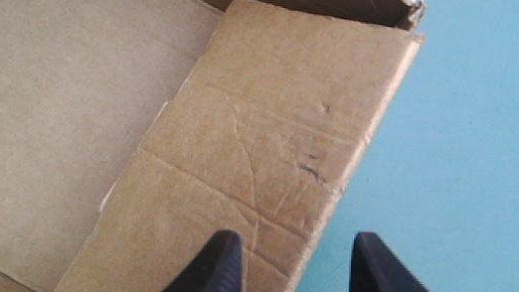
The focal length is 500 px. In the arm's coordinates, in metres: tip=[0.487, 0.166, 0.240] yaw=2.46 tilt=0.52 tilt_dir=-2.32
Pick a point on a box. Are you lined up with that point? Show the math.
Box: pixel (77, 120)
Spot straight below the gripper: (291, 258)
Offset right in the image ≈ -0.110 m
Offset up in the image ≈ 0.060 m
Image right, in the arm's axes = (cos(yaw), sin(yaw)) = (cos(2.46), sin(2.46)) = (-0.777, 0.630)
Image up, in the arm's axes = (-sin(yaw), cos(yaw)) = (-0.630, -0.777)
Move = offset right · image right + offset up · image up = -0.110 · (-0.777, 0.630) + 0.060 · (-0.630, -0.777) = (0.048, -0.116) m
New position = tip + move = (0.487, 0.166) + (0.048, -0.116) = (0.535, 0.050) m
Distance to move = √(0.048² + (-0.116)²) = 0.126 m
Lined up (within 0.02 m)? 0.126 ≥ 0.02, so no
